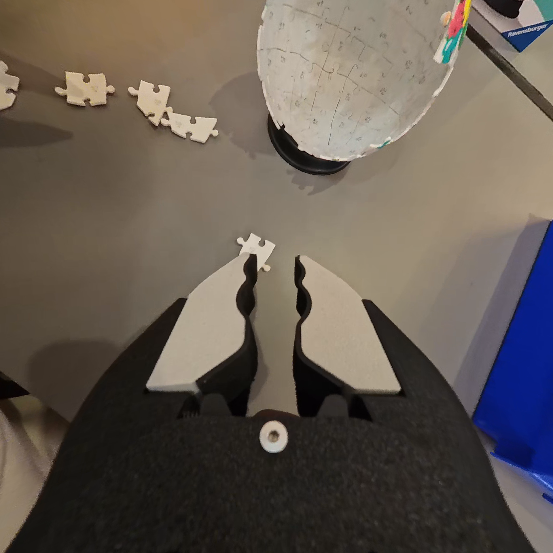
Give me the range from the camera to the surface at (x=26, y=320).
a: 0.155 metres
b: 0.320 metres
a
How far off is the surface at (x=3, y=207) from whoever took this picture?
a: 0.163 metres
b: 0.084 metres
a
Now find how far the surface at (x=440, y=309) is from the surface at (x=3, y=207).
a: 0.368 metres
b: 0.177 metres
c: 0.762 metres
a
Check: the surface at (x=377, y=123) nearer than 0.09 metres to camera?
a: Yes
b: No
b
